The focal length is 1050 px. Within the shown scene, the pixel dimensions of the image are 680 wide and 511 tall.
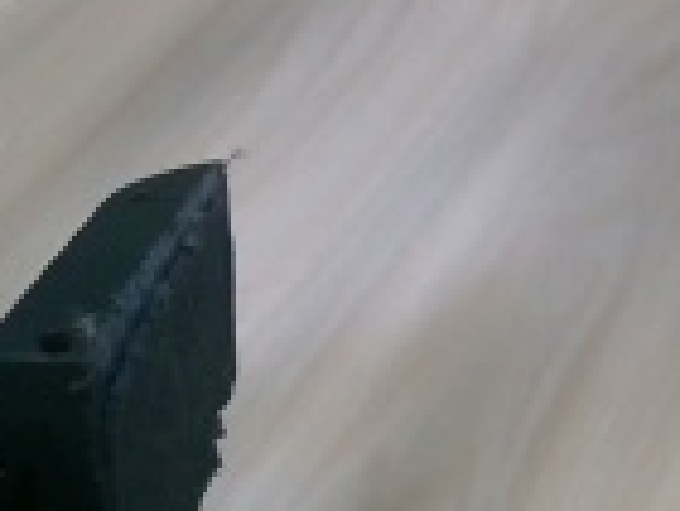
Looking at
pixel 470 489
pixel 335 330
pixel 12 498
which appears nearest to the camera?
pixel 12 498

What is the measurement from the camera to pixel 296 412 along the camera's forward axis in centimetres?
30.7

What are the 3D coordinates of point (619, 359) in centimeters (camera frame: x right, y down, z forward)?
(8.3, 3.0, 30.5)

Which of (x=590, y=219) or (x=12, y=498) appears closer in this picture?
(x=12, y=498)

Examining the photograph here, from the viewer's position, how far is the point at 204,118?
36.7 centimetres

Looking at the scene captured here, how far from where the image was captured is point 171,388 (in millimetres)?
82

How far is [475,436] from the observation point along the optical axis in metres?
0.30

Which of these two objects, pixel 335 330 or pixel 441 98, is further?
pixel 441 98

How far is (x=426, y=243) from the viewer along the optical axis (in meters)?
0.33

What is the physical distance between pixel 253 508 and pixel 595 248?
0.13 meters

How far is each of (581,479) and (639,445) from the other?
0.02m

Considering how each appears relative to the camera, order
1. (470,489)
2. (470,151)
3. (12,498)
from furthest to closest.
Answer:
(470,151), (470,489), (12,498)

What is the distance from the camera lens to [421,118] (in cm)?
36.0

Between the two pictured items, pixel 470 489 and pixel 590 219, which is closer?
pixel 470 489

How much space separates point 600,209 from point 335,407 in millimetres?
107

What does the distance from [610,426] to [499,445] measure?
0.03 metres

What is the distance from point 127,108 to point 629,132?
17.4 cm

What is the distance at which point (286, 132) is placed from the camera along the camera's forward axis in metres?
0.36

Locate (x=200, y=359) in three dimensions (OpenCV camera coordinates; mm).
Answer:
(-11, 8, 89)

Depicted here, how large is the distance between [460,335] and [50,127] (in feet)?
0.53

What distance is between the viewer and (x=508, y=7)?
1.261 feet

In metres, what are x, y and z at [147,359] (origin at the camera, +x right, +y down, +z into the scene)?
(-0.013, 0.007, 0.077)

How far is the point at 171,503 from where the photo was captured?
8.3 cm
